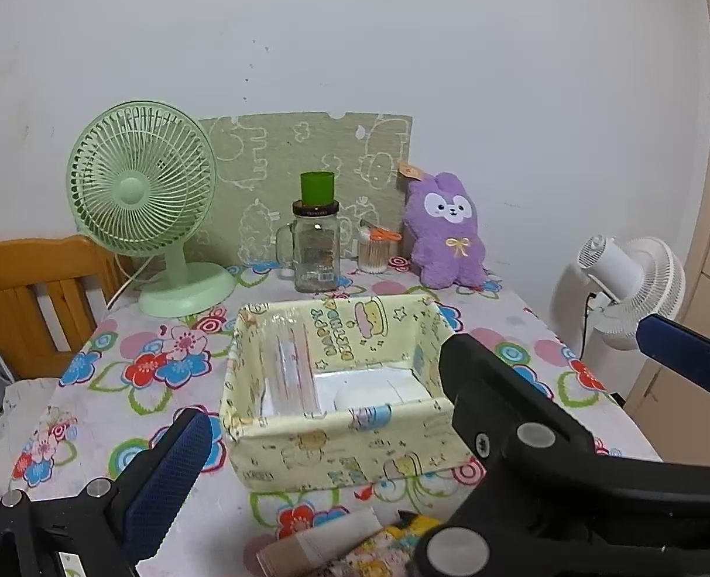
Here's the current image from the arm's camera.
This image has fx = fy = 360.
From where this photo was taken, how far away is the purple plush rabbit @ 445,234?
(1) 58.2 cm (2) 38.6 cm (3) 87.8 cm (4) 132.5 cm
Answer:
(1)
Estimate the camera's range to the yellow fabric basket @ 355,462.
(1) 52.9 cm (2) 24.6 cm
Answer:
(2)
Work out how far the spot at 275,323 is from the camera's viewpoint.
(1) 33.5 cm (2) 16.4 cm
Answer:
(1)
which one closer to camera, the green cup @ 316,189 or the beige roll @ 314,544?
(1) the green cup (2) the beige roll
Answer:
(2)
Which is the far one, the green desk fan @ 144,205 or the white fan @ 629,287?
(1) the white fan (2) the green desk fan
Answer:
(1)
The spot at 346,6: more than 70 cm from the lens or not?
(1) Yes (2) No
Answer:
(2)
